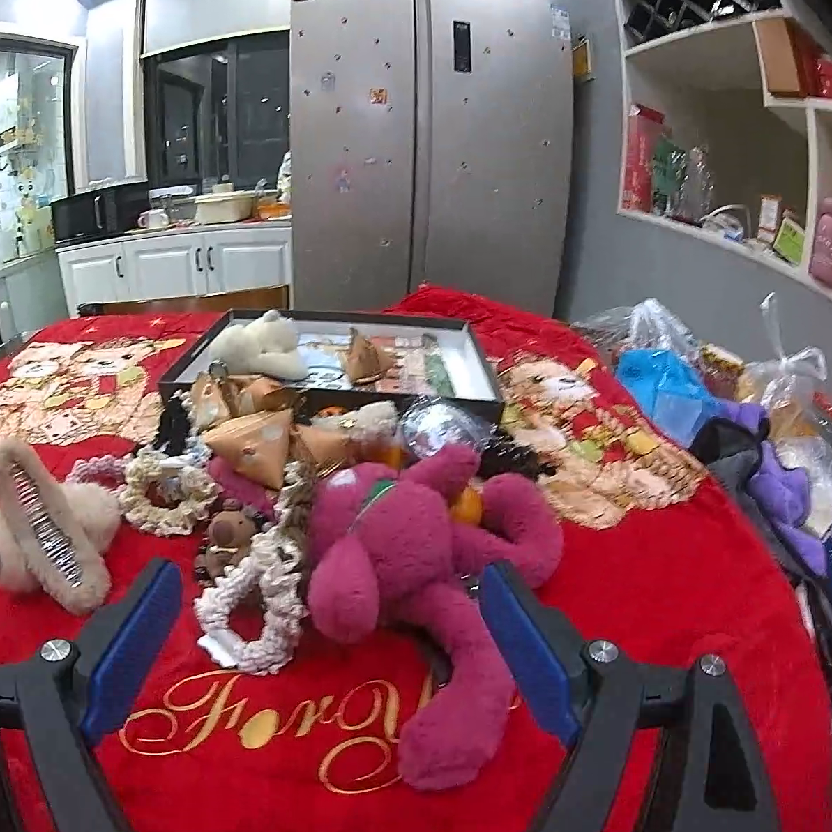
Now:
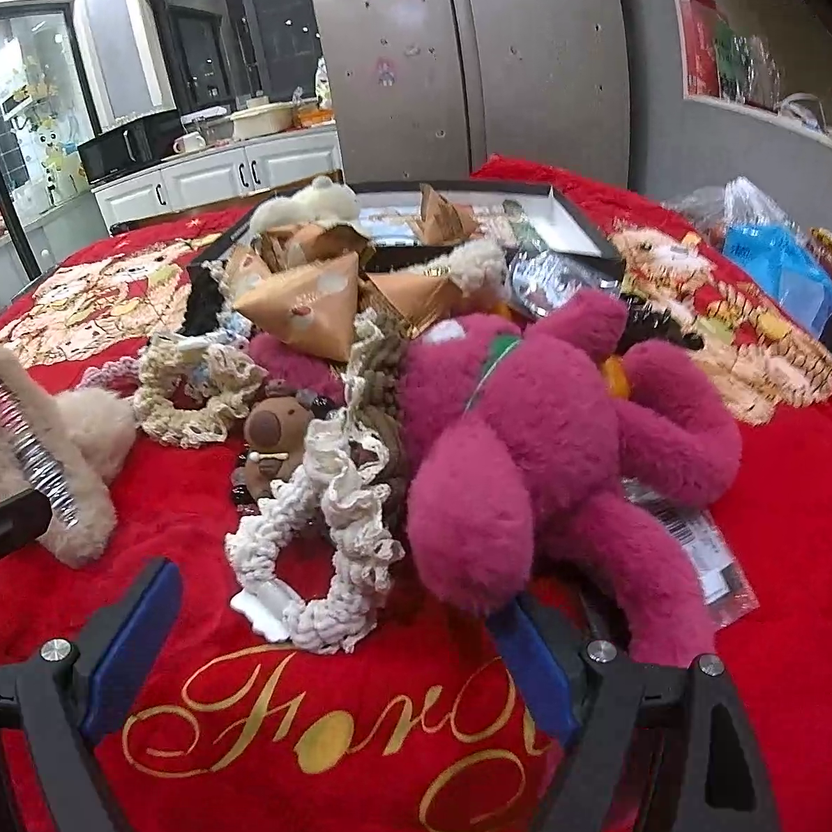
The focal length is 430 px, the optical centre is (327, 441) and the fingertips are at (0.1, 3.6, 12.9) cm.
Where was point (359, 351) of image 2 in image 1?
[286, 492]
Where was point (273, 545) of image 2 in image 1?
[226, 607]
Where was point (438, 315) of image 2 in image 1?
[342, 462]
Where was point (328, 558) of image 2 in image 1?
[261, 615]
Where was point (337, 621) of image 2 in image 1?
[267, 653]
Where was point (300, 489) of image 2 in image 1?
[245, 573]
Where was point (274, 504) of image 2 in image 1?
[227, 581]
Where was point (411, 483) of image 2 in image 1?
[312, 573]
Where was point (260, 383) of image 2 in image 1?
[217, 496]
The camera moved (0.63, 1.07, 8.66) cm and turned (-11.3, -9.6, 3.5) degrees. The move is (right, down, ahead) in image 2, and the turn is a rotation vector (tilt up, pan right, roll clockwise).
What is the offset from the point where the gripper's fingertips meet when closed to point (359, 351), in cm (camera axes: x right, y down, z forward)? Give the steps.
In image 1: (286, 492)
Lens distortion: small
With the camera's turn undone = (286, 492) rotated by (11.3, 9.6, -3.5) degrees = (359, 407)
Shift in y = 407 - 351 = 56 px
Pixels from centre = 407 - 441 = -34 px
Depth = (focal length × move down - pixels from centre × move ahead) / shift = (430 × 1.07 - (-34) × 8.66) / 56 = (460.1 - (-294.44)) / 56 = 754.54 / 56 = 13.5 cm
Right of the camera = (x - centre x) × depth / focal length = (359 - 327) × 13.5 / 430 = 1.0 cm
Down from the camera = (y - centre y) × depth / focal length = (351 - 441) × 13.5 / 430 = -2.8 cm
Offset = (right, down, depth) - fingertips = (1.0, -2.8, 13.5) - (0.1, 3.6, 12.9) = (0.9, -6.4, 0.6) cm
Is that point where the fingertips would close? no
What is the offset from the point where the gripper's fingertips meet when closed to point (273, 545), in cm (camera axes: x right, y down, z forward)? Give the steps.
In image 1: (226, 607)
Lens distortion: too large to triangulate
Depth ≈ 14.0 cm
Right of the camera = (x - centre x) × depth / focal length = (273 - 327) × 14.0 / 430 = -1.8 cm
Down from the camera = (y - centre y) × depth / focal length = (545 - 441) × 14.0 / 430 = 3.4 cm
Offset = (right, down, depth) - fingertips = (-1.8, 3.4, 14.0) - (0.1, 3.6, 12.9) = (-1.9, -0.2, 1.1) cm
Is that point where the fingertips would close? maybe
